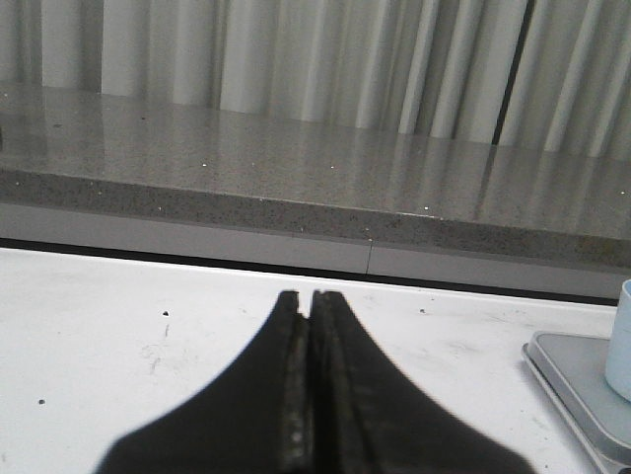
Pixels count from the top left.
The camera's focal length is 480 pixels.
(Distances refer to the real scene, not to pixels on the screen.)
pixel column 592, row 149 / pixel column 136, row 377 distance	121.8 cm.
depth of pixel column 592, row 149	122.5 cm.
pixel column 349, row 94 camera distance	117.5 cm.
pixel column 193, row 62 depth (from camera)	112.1 cm.
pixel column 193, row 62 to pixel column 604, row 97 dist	99.1 cm.
